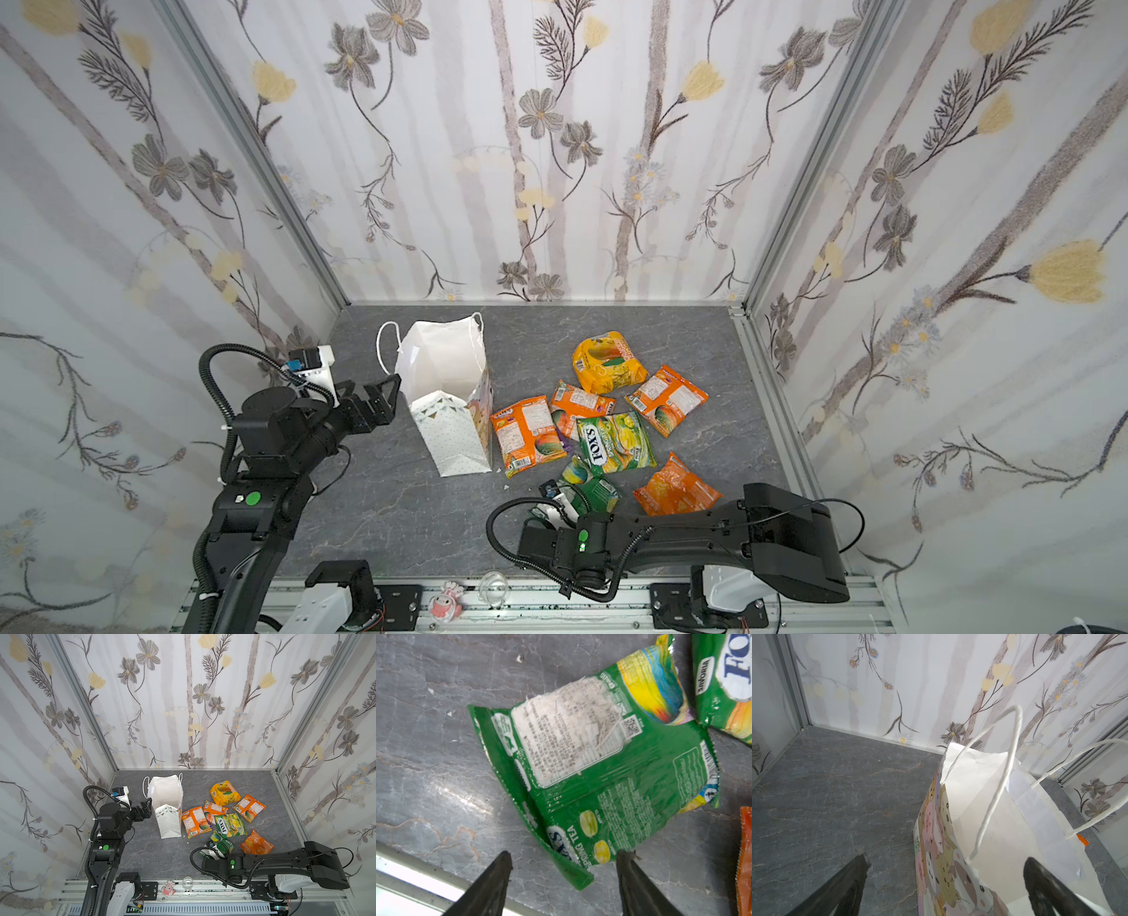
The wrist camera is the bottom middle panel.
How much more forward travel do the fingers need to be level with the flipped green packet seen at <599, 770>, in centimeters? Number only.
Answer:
3.1
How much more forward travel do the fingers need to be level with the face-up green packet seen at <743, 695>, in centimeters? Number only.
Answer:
5.8
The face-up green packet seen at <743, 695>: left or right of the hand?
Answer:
right
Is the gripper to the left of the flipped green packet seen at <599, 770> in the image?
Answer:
Yes.
